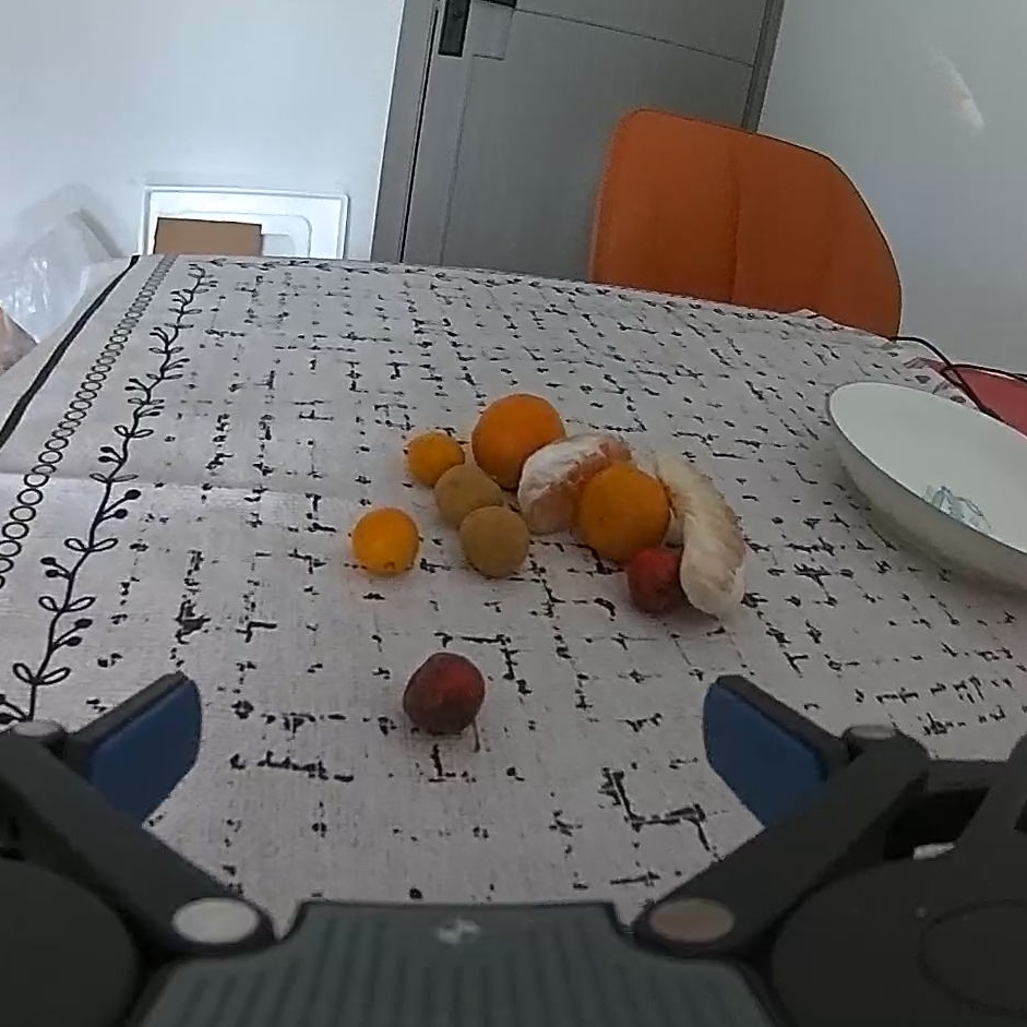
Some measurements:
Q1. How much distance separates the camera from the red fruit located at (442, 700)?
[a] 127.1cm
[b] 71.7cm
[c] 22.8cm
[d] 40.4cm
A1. c

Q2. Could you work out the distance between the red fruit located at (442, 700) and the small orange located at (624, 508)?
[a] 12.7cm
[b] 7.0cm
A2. a

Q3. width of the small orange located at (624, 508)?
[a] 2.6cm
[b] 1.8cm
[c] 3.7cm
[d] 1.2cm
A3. c

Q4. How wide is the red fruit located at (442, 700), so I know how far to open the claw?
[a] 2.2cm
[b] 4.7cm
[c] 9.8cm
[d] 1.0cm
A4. a

